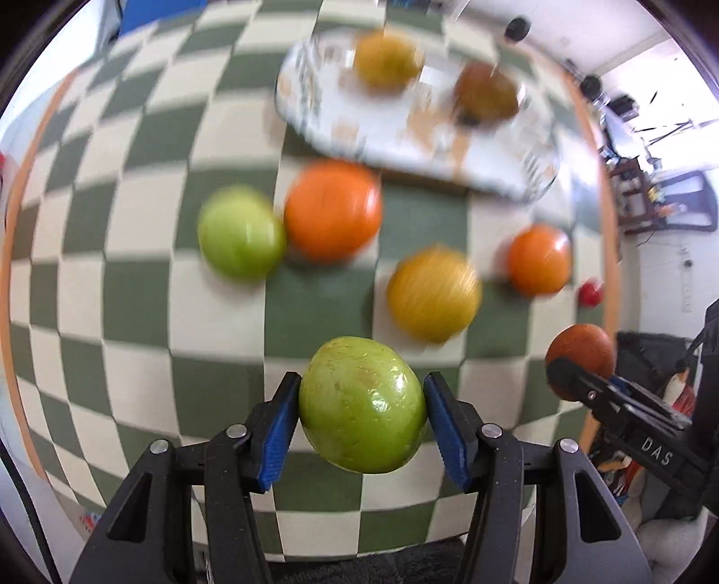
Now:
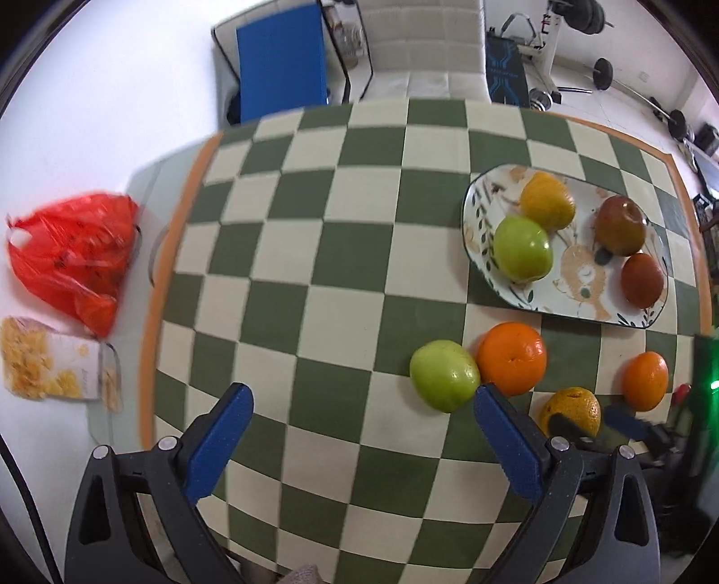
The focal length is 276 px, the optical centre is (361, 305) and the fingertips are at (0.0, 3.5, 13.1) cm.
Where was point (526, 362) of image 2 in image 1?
[347, 210]
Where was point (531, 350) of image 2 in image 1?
[357, 198]
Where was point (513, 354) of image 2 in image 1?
[328, 201]
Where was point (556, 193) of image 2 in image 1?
[396, 44]
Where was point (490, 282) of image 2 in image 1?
[303, 122]
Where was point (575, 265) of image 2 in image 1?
[429, 123]
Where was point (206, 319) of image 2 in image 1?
[38, 247]
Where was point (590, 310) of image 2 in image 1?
[448, 165]
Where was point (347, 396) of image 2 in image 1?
[148, 292]
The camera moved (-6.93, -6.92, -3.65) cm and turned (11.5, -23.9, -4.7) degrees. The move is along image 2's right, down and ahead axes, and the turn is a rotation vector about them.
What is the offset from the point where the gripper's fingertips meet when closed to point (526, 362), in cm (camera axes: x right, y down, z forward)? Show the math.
Match in image 1: (347, 210)
Lens distortion: too large to triangulate
Depth by eye ~ 18.2 cm
Right of the camera ~ 12.7 cm
Down from the camera ~ 4.4 cm
From the fingertips = (right, down, depth) - fingertips = (12.7, 4.4, 18.2) - (0.0, 3.5, 13.1) = (12.7, 0.9, 5.1) cm
Between the fingers? no
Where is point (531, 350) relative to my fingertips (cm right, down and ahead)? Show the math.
Match in image 1: (357, 198)
Lens distortion: too large to triangulate
Depth by eye ~ 18.3 cm
Right of the camera ~ 13.2 cm
Down from the camera ~ 3.5 cm
From the fingertips = (right, down, depth) - fingertips = (13.2, 3.5, 18.3) - (0.0, 3.5, 13.1) = (13.2, 0.0, 5.2) cm
Between the fingers? no
